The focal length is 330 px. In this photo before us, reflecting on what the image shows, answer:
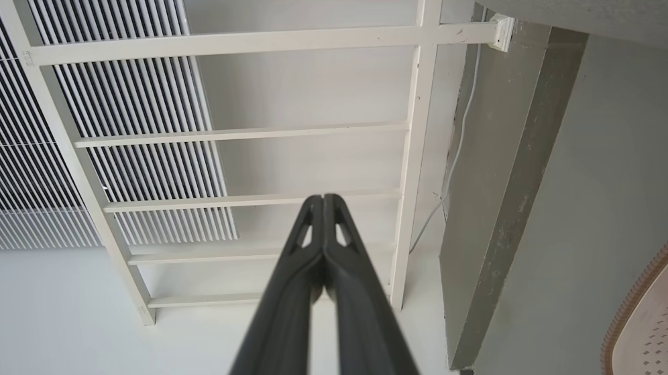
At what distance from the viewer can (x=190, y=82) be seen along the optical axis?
758mm

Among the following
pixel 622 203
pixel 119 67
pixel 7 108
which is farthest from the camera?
pixel 7 108

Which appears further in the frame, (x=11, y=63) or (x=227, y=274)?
(x=227, y=274)

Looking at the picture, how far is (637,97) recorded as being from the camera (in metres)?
0.49

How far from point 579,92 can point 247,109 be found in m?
0.81

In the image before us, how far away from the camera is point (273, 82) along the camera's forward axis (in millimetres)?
950

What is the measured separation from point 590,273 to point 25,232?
64.67 inches

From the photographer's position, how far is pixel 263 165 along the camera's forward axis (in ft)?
3.58

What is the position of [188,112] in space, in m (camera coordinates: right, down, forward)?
(-0.366, -0.190, 0.797)

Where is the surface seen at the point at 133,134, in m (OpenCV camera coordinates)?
(-0.521, -0.139, 0.815)

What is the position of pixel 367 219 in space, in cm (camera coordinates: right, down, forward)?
(11.9, 11.3, 117.7)

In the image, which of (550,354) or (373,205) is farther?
(373,205)

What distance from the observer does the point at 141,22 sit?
2.296 feet

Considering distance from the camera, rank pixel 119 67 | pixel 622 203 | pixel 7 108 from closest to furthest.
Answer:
pixel 622 203, pixel 119 67, pixel 7 108

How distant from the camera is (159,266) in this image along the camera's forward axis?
110.0 cm

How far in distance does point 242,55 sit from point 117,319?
0.98 metres

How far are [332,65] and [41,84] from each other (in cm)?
71.4

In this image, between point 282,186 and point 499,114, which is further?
point 282,186

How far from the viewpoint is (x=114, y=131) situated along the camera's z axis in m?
0.81

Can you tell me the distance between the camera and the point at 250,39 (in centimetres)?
65.2

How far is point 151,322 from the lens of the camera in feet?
3.50

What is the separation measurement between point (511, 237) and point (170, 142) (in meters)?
0.87

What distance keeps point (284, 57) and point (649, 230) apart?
0.85 m
